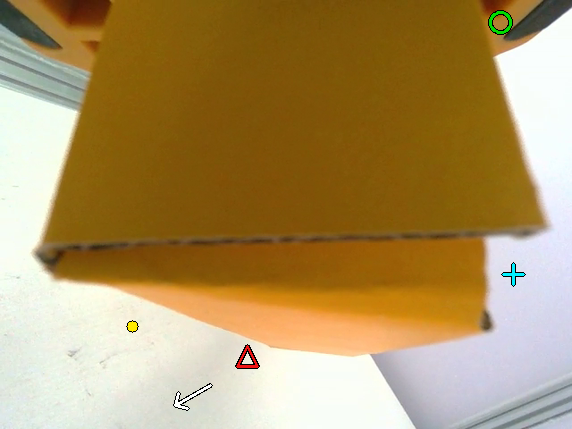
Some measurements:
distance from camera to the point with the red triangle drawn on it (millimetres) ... 387
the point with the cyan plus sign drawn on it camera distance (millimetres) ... 606
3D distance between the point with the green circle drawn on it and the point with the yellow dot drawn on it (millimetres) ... 301
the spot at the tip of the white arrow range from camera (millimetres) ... 273
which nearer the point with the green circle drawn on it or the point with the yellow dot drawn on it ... point with the green circle drawn on it
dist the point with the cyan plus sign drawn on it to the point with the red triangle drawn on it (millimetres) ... 497
